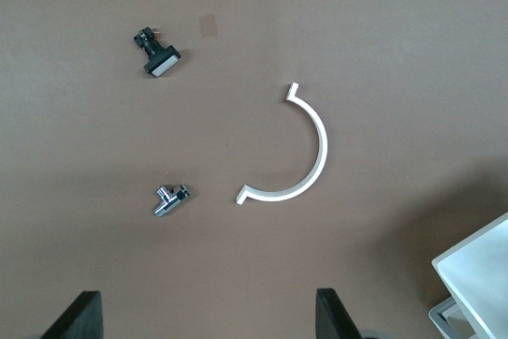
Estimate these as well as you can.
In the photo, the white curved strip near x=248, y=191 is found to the right of the gripper.
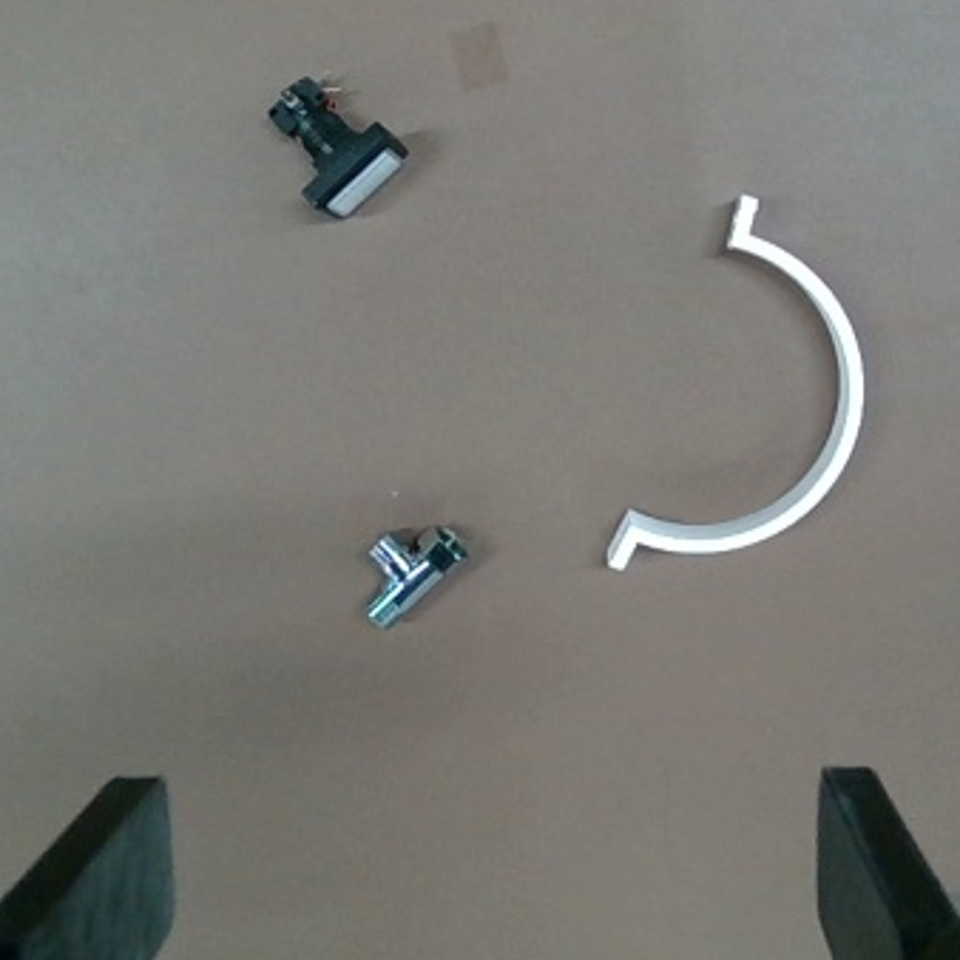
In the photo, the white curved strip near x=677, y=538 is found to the right of the gripper.
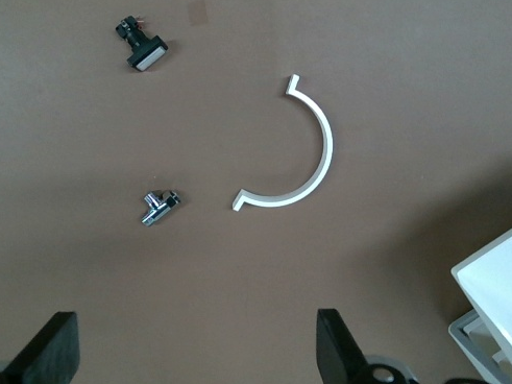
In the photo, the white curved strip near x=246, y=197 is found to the right of the gripper.
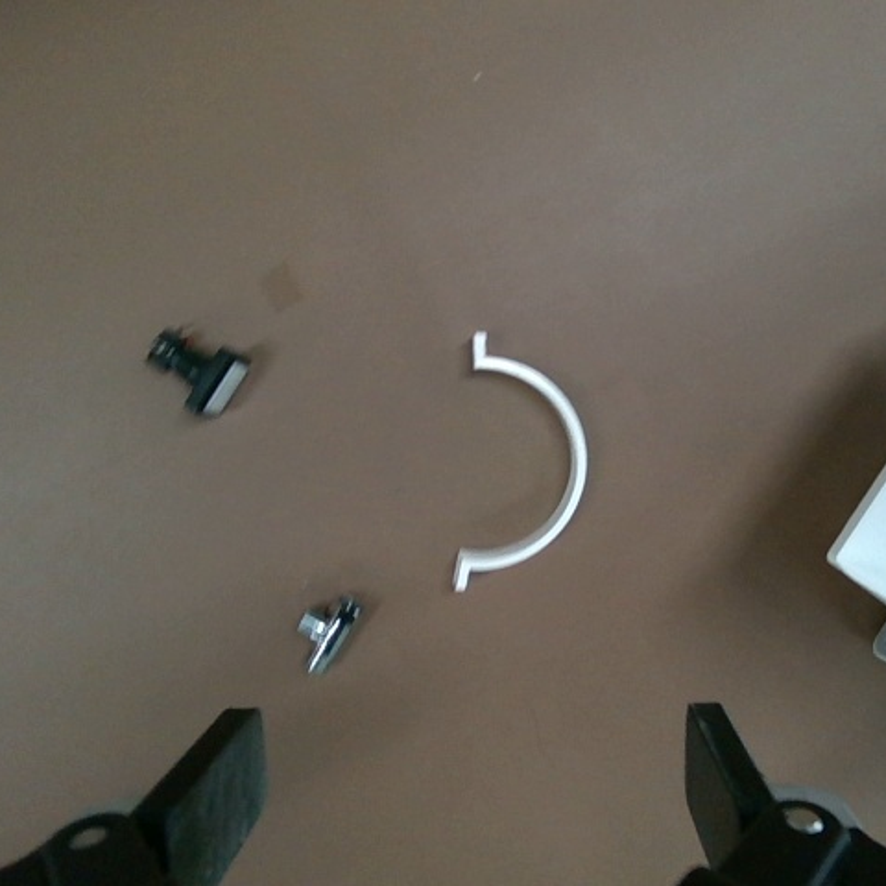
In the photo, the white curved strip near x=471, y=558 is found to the left of the gripper.
